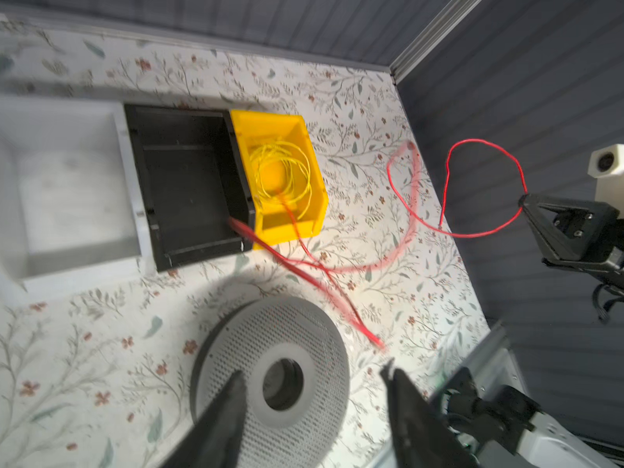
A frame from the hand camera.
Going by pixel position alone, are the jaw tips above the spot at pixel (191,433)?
Yes.
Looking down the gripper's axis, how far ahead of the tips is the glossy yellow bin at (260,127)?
In the gripper's forward direction, the gap from the tips to the glossy yellow bin measures 365 mm.
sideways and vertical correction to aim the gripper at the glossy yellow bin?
The lateral and vertical move bringing the gripper in line with the glossy yellow bin is 80 mm left and 45 mm up.
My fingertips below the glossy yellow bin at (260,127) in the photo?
Yes.
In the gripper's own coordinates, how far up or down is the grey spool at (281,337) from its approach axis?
The TCP, moving up or down in the end effector's frame to center on the grey spool at (281,337), needs to go 172 mm down.
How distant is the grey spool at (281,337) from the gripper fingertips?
The Euclidean distance from the gripper fingertips to the grey spool is 256 mm.
